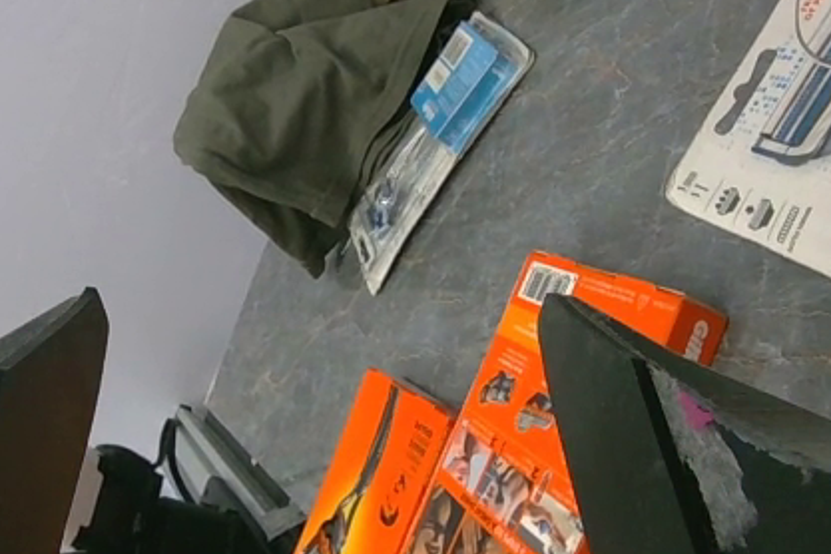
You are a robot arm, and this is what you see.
1. If the camera image were accidentally flipped horizontally twice, which side of the gripper would the Gillette blister pack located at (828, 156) be on, left or right?
right
2. Gripper's trailing side when heading for the Gillette blister pack, camera view: right or left?
left
